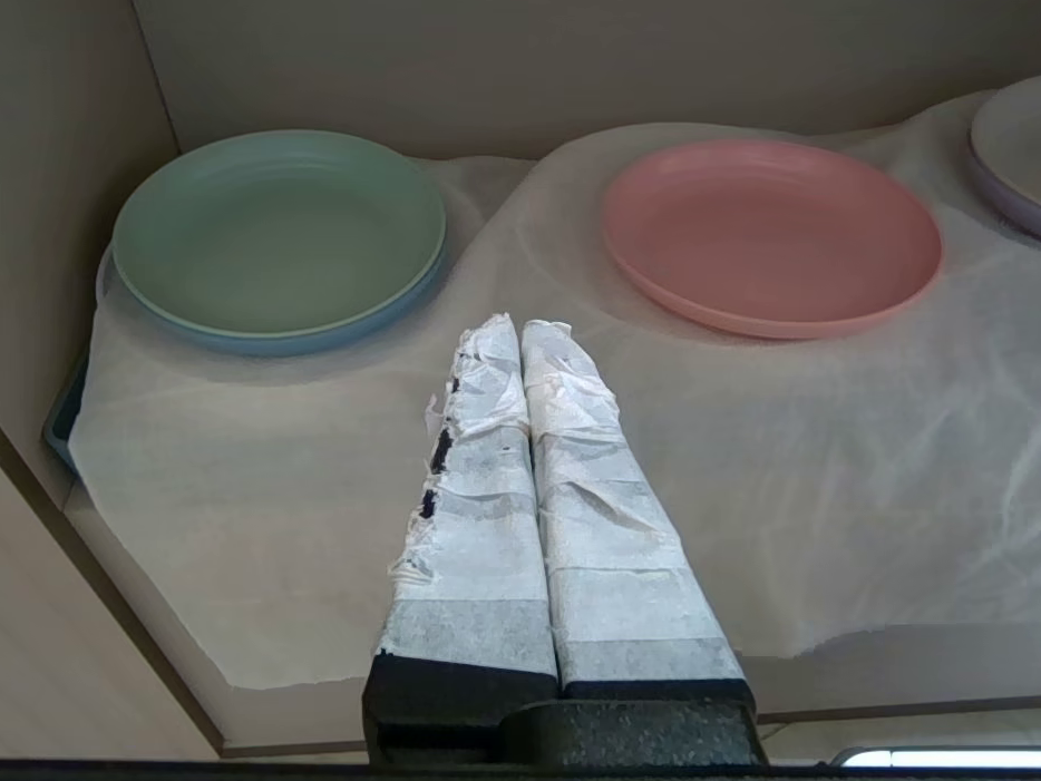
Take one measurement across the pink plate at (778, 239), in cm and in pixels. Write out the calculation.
Physical size ≈ 19.4 cm
Edge pixels: (605, 239), (940, 239)
Size in the image = 940 − 605 = 335 px
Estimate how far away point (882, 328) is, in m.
0.410
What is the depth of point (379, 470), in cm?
39.3
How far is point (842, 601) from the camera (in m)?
0.467
